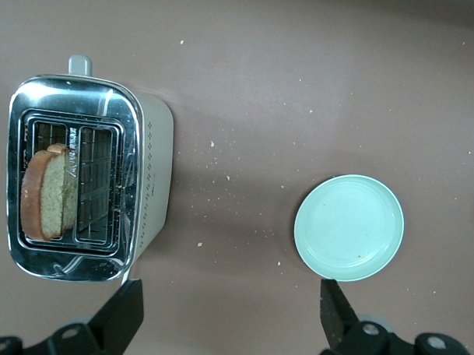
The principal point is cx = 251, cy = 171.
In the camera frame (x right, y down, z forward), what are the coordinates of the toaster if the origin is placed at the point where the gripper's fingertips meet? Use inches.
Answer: (-5.7, -4.4, 7.0)
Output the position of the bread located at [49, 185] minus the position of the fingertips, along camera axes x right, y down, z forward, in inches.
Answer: (-8.0, -1.9, 6.0)
